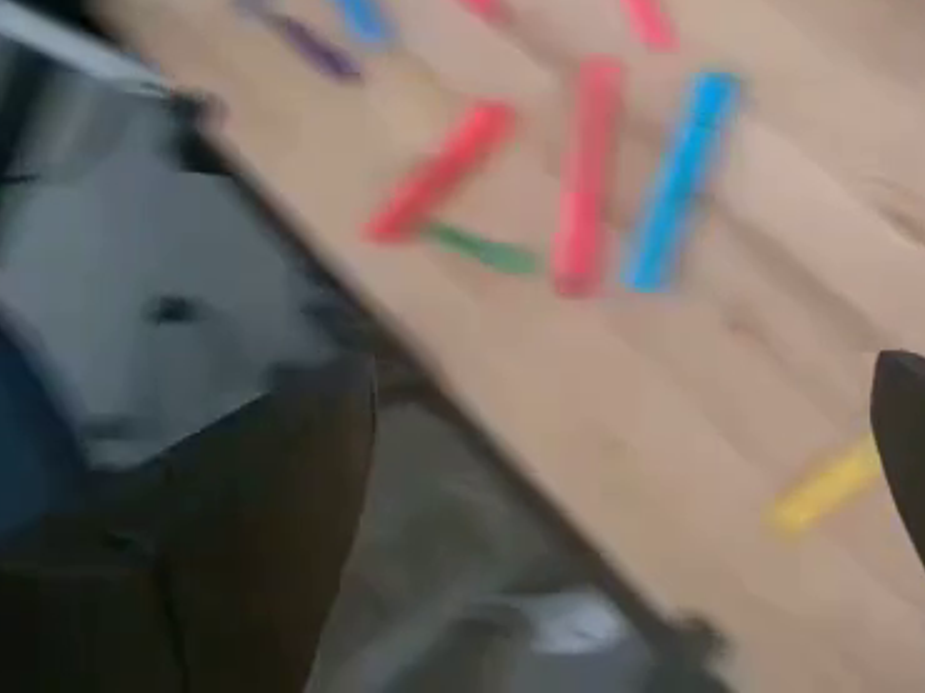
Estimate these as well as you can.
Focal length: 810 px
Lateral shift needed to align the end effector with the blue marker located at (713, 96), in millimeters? That's 73 mm to the right.
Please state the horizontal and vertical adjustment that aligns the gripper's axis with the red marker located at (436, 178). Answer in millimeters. The gripper should go 83 mm to the left and 78 mm down.
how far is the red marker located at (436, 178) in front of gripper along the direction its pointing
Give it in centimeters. Estimated 38.5 cm.
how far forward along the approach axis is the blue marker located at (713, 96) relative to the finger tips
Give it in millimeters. It's 329 mm.
